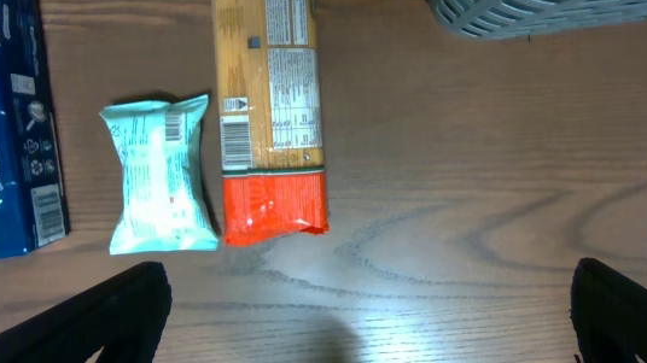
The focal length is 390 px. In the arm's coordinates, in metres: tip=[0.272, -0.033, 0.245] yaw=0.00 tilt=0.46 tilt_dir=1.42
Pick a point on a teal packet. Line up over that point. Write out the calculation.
Teal packet: at (158, 175)
Where the gripper would land: (331, 184)
Gap right in the image ≈ -0.136 m
Gap up in the image ≈ 0.009 m
Image right, in the arm's axes = (cos(yaw), sin(yaw)) = (cos(0.00), sin(0.00)) = (1.000, 0.000)
Image up, in the arm's axes = (-sin(yaw), cos(yaw)) = (0.000, 1.000)
Move = gap right * image right + gap up * image up = -0.136 * (1.000, 0.000) + 0.009 * (0.000, 1.000) = (-0.136, 0.009) m
Goal = tip + move = (0.272, -0.033) + (-0.136, 0.009) = (0.136, -0.024) m
Distance to move = sqrt((-0.136)^2 + 0.009^2) = 0.136 m
Lined up to begin with (within 0.02 m)? 0.136 >= 0.02, so no
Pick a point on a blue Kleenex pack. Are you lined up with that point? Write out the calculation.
Blue Kleenex pack: at (0, 110)
Where the gripper would land: (331, 184)
Gap right in the image ≈ -0.240 m
Gap up in the image ≈ 0.058 m
Image right, in the arm's axes = (cos(yaw), sin(yaw)) = (cos(0.00), sin(0.00)) = (1.000, 0.000)
Image up, in the arm's axes = (-sin(yaw), cos(yaw)) = (0.000, 1.000)
Move = gap right * image right + gap up * image up = -0.240 * (1.000, 0.000) + 0.058 * (0.000, 1.000) = (-0.240, 0.058) m
Goal = tip + move = (0.272, -0.033) + (-0.240, 0.058) = (0.032, 0.025) m
Distance to move = sqrt((-0.240)^2 + 0.058^2) = 0.247 m
Lined up (within 0.02 m)? 0.247 >= 0.02, so no
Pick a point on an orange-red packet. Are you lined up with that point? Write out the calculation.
Orange-red packet: at (267, 86)
Where the gripper would land: (331, 184)
Gap right in the image ≈ -0.052 m
Gap up in the image ≈ 0.081 m
Image right, in the arm's axes = (cos(yaw), sin(yaw)) = (cos(0.00), sin(0.00)) = (1.000, 0.000)
Image up, in the arm's axes = (-sin(yaw), cos(yaw)) = (0.000, 1.000)
Move = gap right * image right + gap up * image up = -0.052 * (1.000, 0.000) + 0.081 * (0.000, 1.000) = (-0.052, 0.081) m
Goal = tip + move = (0.272, -0.033) + (-0.052, 0.081) = (0.220, 0.048) m
Distance to move = sqrt((-0.052)^2 + 0.081^2) = 0.096 m
Lined up (within 0.02 m)? 0.096 >= 0.02, so no
